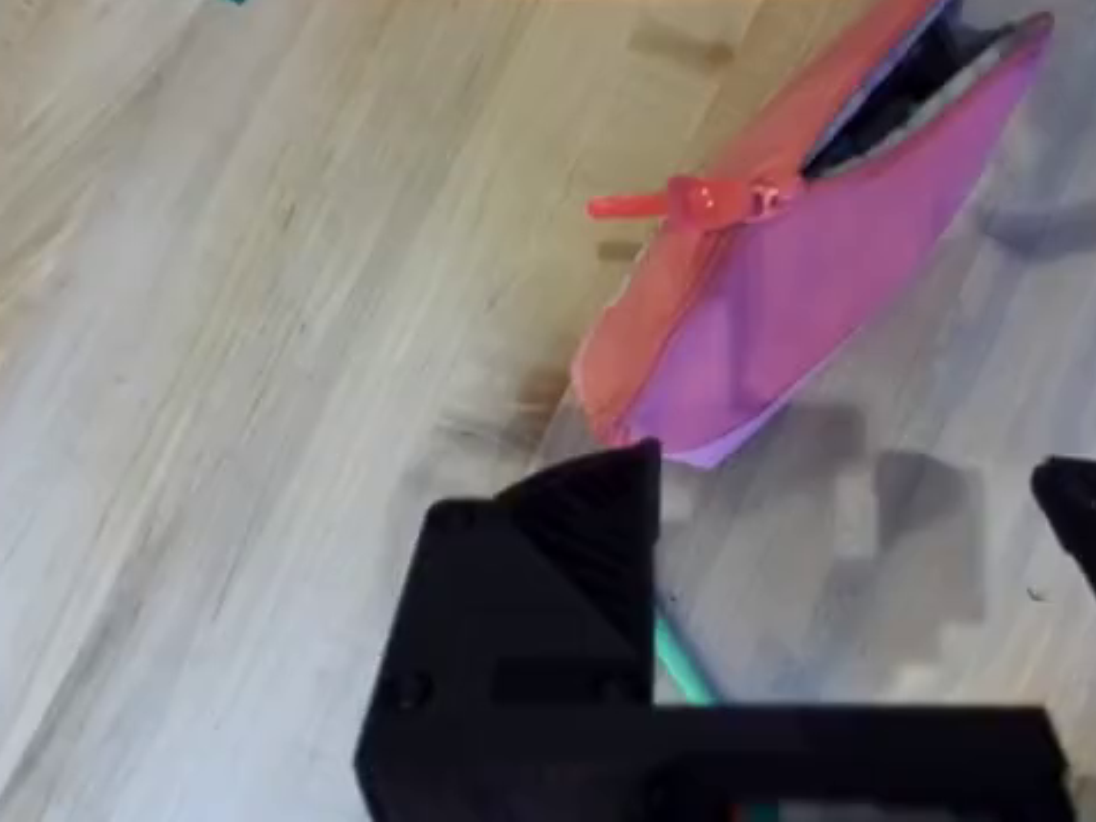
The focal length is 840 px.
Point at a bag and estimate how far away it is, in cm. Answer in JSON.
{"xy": [797, 233], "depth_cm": 28.4}
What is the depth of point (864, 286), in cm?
31.6
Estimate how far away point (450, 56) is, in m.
0.379
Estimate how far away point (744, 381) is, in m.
0.319
